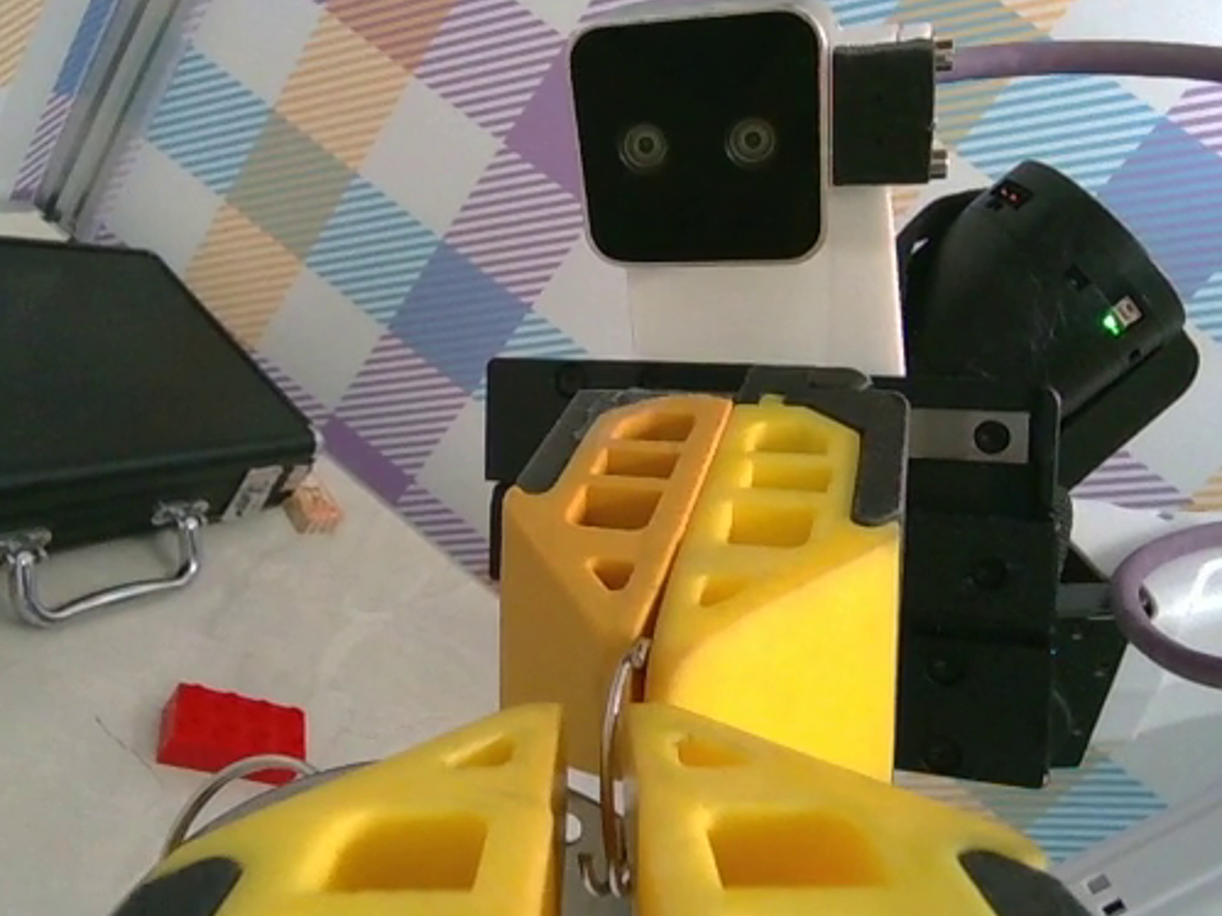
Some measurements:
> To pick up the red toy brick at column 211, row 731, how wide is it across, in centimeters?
3 cm.
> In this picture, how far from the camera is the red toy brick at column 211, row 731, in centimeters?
44 cm.
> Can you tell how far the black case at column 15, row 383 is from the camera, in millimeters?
475 mm.
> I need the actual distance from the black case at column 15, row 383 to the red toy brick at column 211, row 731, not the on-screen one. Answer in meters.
0.20 m.
